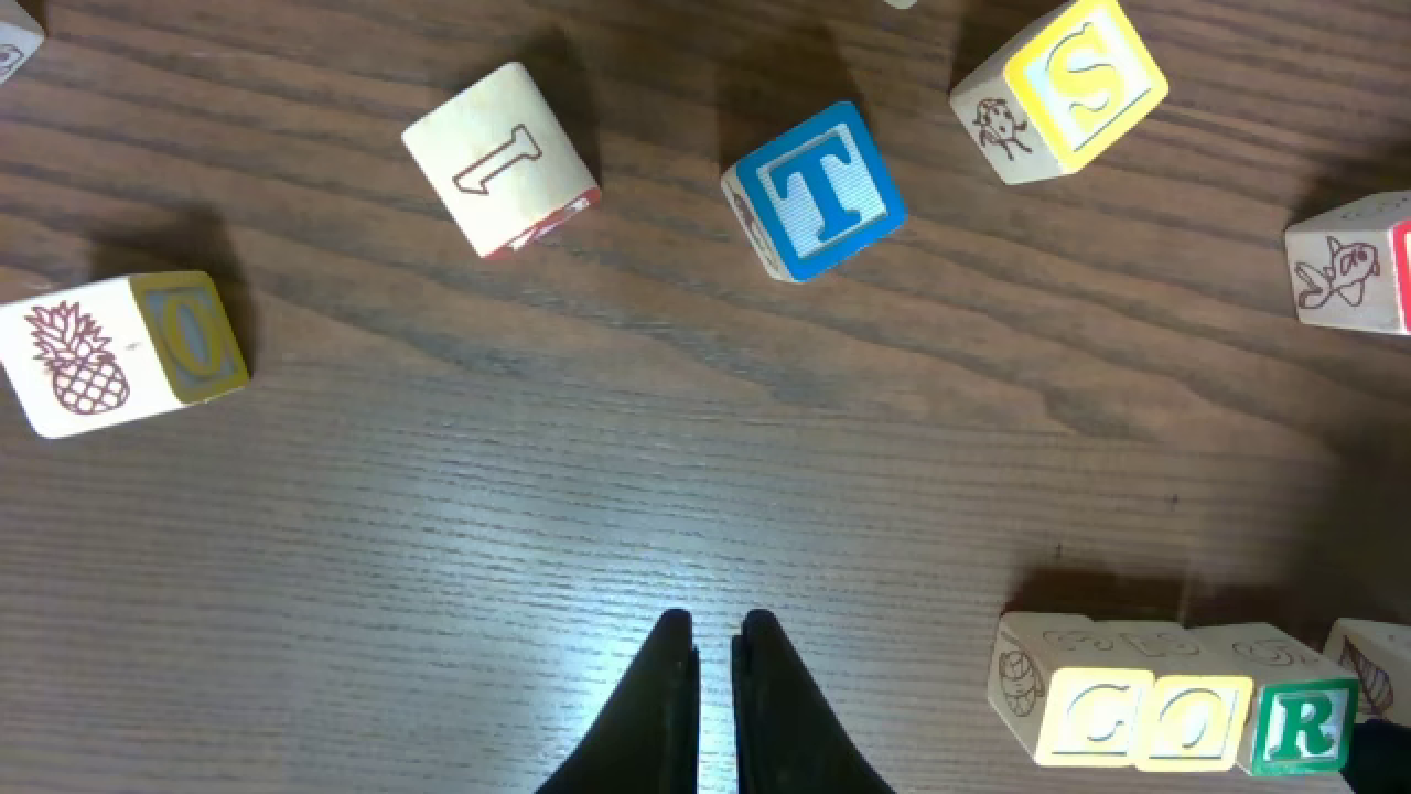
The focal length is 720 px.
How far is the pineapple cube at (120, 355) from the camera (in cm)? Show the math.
Actual span ≈ 3.0 cm
Endpoints: (102, 281), (137, 420)
Span in pixels = √((137 - 102)² + (420 - 281)²) = 143 px
Distance from the camera = focal length · actual span / span in pixels = 720 · 3.0 / 143 = 15.1 cm
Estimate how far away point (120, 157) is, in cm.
17.0
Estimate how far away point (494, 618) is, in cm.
20.3
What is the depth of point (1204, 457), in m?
0.21
